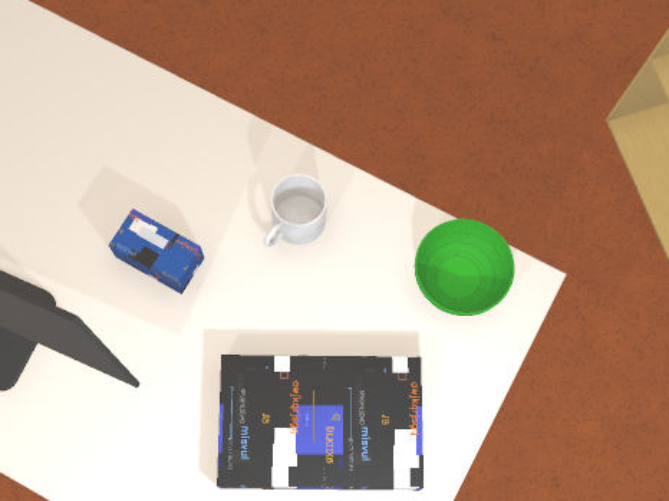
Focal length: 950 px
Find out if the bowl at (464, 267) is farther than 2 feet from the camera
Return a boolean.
True
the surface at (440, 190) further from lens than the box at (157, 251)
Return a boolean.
True
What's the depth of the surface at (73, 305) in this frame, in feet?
4.8 feet.
